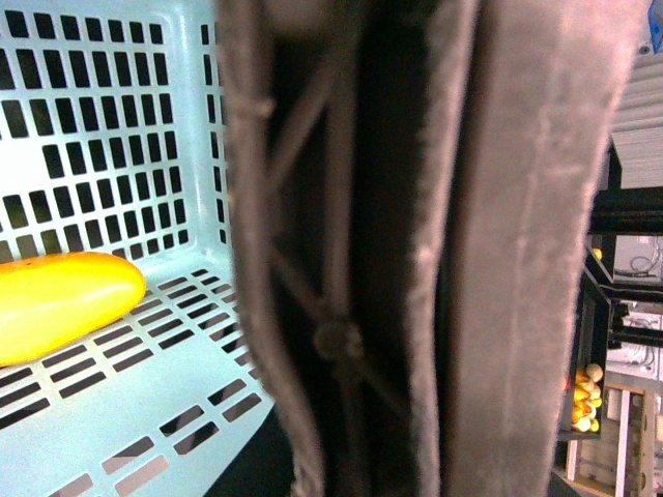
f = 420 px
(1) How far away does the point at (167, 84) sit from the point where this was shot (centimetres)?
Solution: It's about 29.6 centimetres away.
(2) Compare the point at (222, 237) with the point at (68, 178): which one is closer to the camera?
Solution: The point at (68, 178) is closer.
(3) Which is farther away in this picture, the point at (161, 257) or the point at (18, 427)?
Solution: The point at (161, 257) is farther.
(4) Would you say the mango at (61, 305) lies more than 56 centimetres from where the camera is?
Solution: No.
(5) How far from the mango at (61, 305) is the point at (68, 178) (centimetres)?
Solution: 8.4 centimetres
